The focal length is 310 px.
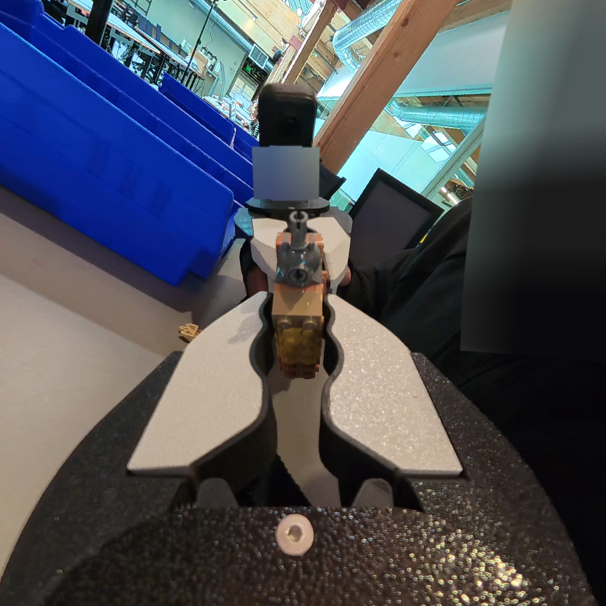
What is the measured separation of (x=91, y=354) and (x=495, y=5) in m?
4.688

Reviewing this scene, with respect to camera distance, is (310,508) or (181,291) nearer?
(310,508)

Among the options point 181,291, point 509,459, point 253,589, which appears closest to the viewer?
point 253,589

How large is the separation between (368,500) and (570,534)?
8.33 inches

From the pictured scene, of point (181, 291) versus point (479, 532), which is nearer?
point (479, 532)

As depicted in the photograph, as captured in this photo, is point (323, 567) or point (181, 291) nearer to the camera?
point (323, 567)

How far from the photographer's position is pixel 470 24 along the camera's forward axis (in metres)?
3.565

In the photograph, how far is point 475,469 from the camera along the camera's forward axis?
6.0 centimetres

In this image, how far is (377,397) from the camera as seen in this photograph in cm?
7.7

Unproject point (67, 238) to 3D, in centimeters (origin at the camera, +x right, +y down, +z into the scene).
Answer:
(-18.0, -4.8, 23.8)

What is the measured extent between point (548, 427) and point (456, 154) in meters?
3.299

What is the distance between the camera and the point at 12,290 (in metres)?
0.174

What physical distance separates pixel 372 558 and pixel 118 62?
49.6cm

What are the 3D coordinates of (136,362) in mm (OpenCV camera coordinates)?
(-104, 38, 188)

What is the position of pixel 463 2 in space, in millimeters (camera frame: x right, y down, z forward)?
(1811, -3386, 3796)

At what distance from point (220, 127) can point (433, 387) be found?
0.819 m

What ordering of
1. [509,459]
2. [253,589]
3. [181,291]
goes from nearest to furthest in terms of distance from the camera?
[253,589]
[509,459]
[181,291]

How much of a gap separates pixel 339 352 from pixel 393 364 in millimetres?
16

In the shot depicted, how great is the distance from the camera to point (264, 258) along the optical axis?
19.8 cm

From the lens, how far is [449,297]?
32.6cm

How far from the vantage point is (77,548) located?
4.7 cm

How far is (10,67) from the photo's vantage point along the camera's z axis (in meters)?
0.198

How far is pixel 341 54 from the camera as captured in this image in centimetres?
531.2
